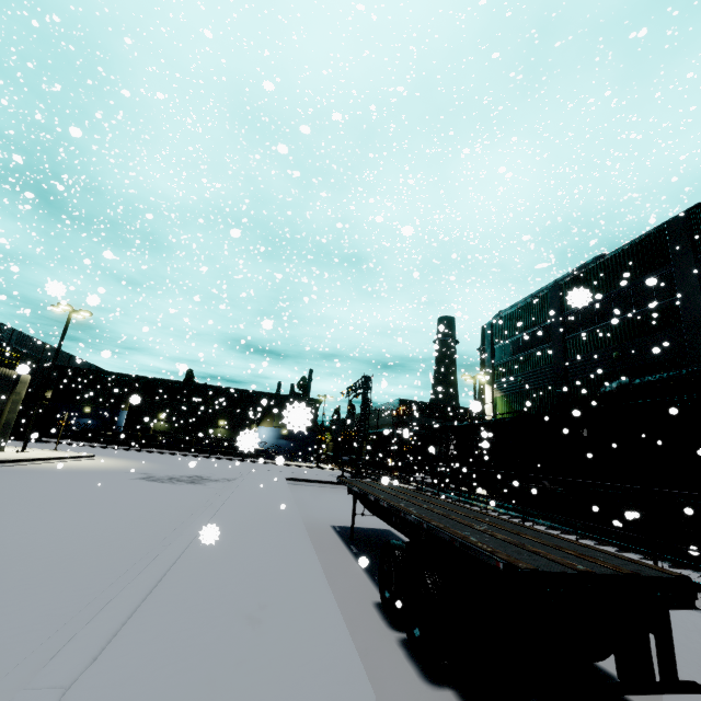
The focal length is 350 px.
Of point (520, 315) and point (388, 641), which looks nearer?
point (388, 641)

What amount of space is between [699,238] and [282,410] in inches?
2151

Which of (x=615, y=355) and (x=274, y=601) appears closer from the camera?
(x=274, y=601)

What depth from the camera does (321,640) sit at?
3914 mm

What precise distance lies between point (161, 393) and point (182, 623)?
60.4 m

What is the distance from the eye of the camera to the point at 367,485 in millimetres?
11008

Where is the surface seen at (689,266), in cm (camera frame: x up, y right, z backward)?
(393, 1591, -1645)

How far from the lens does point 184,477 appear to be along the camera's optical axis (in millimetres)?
20812

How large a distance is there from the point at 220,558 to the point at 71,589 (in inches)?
83.6

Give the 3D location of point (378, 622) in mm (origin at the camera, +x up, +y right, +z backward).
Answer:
(-4304, 442, -5543)

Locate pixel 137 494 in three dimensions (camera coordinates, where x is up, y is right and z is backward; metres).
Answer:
(-5.52, -8.16, -13.42)

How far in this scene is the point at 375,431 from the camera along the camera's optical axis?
59.4m

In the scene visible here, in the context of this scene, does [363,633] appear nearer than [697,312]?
Yes

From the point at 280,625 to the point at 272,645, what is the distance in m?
0.45

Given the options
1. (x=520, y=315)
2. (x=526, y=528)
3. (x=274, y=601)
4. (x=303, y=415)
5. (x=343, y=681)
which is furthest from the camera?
(x=520, y=315)

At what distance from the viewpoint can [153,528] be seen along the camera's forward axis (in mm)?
8875

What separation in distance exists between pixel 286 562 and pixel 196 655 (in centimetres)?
321

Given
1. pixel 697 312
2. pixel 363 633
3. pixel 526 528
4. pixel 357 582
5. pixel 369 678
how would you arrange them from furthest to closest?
1. pixel 697 312
2. pixel 357 582
3. pixel 526 528
4. pixel 363 633
5. pixel 369 678

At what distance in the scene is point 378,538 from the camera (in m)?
11.3

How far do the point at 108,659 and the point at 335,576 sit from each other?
500 centimetres

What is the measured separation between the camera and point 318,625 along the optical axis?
13.9 ft

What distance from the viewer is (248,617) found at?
427cm

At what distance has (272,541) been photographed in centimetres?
778
